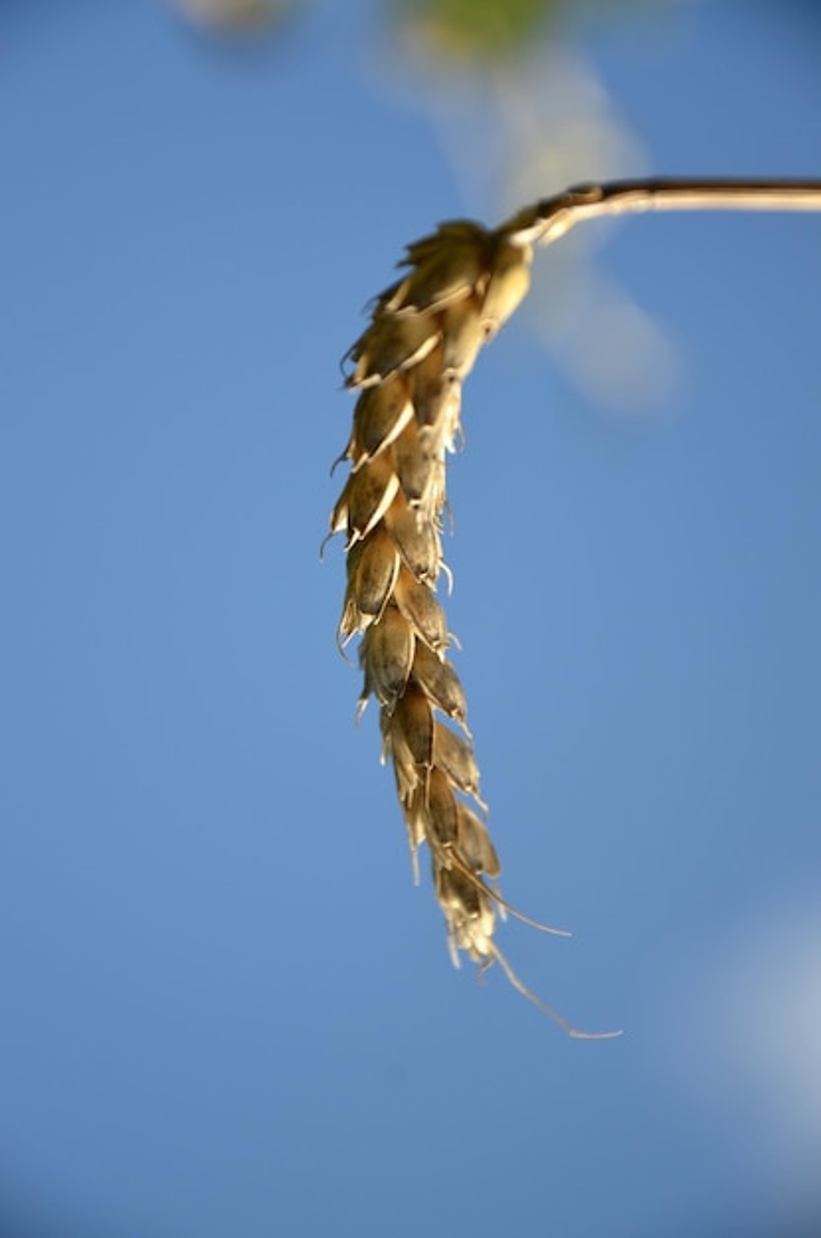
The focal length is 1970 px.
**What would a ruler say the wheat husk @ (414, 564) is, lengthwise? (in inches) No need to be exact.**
approximately 3 inches

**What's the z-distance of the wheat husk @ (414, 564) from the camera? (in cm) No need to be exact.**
approximately 23 centimetres

